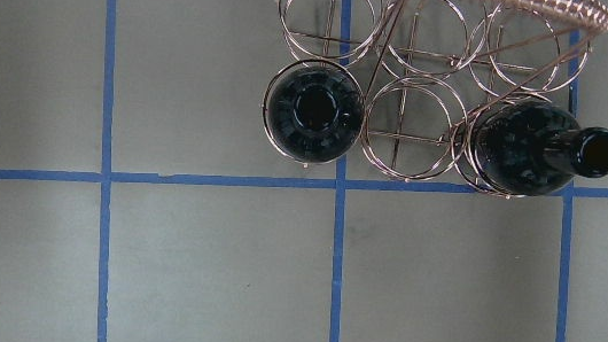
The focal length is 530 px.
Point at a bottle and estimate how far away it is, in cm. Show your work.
Pixel: (531, 146)
Edges: (531, 100), (559, 187)
Span in the image = √((559 − 531)² + (187 − 100)²) = 91 px
Real span ≈ 6.7 cm
Depth = focal length × real span / span in the image = 530 × 6.7 / 91 = 39.0 cm
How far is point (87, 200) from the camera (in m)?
0.552
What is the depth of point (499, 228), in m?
0.553
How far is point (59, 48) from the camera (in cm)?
54.6
